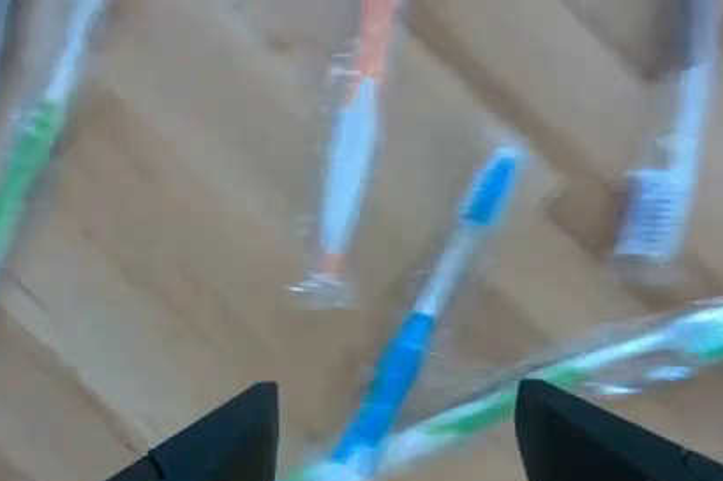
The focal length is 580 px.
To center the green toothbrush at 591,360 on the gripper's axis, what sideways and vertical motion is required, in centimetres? It's 7.4 cm right and 3.3 cm down in the gripper's frame.
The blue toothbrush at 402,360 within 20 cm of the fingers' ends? Yes
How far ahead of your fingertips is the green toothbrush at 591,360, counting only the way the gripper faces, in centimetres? 9.2 cm in the pointing direction.
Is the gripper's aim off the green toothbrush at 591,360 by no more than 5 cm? No
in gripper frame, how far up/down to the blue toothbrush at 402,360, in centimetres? The up/down move of the end effector in its own frame that lines it up with the blue toothbrush at 402,360 is 3.2 cm down.
